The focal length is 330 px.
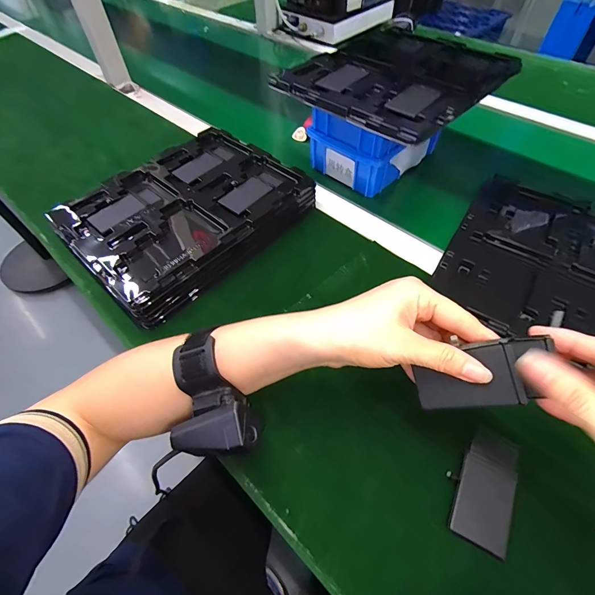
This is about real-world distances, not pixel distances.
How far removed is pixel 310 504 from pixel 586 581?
0.647 ft

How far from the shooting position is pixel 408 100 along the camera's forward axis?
0.373 meters

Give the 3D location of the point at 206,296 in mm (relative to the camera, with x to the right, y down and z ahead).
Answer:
(-108, -2, 386)

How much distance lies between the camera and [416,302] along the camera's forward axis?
221 millimetres

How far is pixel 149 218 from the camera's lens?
392 mm

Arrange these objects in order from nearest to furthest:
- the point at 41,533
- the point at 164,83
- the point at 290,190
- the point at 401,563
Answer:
the point at 41,533 → the point at 401,563 → the point at 290,190 → the point at 164,83

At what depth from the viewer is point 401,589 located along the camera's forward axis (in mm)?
232

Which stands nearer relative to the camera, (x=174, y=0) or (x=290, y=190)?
(x=290, y=190)

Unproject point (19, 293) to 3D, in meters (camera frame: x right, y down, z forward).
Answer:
(-1.096, -0.017, 1.283)

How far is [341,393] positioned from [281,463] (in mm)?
79

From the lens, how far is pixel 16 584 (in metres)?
0.202

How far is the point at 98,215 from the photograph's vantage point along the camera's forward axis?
40.4 cm

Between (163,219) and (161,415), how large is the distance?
0.239 m

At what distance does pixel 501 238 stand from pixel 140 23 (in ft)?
6.591

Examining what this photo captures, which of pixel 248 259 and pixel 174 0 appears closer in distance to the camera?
pixel 248 259

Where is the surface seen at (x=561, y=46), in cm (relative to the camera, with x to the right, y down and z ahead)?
(134.3, -127.9, 166.0)

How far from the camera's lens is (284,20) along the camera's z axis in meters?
0.850

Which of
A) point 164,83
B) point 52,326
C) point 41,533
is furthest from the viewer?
point 52,326

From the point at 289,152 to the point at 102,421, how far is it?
102.2 cm

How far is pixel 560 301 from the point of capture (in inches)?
13.75

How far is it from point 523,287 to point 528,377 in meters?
0.217

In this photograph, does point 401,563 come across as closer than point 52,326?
Yes

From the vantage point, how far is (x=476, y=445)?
270mm
